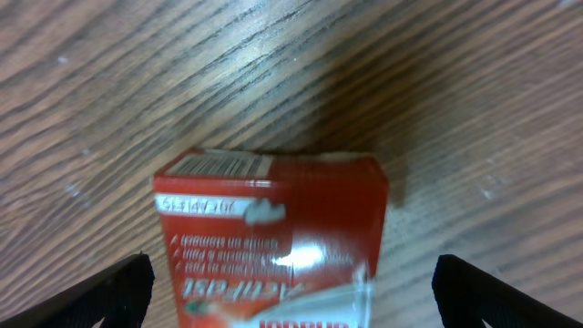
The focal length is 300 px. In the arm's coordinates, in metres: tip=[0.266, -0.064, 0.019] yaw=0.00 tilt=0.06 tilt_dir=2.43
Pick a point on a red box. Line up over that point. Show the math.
Red box: at (271, 219)
Going straight down, the gripper lands at: (288, 271)
Offset right in the picture ~ -0.005 m
Offset up in the picture ~ 0.020 m
Picture right, in the arm's axes = (cos(yaw), sin(yaw)) = (cos(0.00), sin(0.00)) = (1.000, 0.000)
Picture up, in the arm's axes = (-sin(yaw), cos(yaw)) = (0.000, 1.000)
Move = offset right * picture right + offset up * picture up = -0.005 * (1.000, 0.000) + 0.020 * (0.000, 1.000) = (-0.005, 0.020) m
New position = tip + move = (0.266, -0.064) + (-0.005, 0.020) = (0.261, -0.044) m
Length of the move = sqrt((-0.005)**2 + 0.020**2) = 0.021 m
Lined up before moving (within 0.02 m)? 0.021 >= 0.02, so no
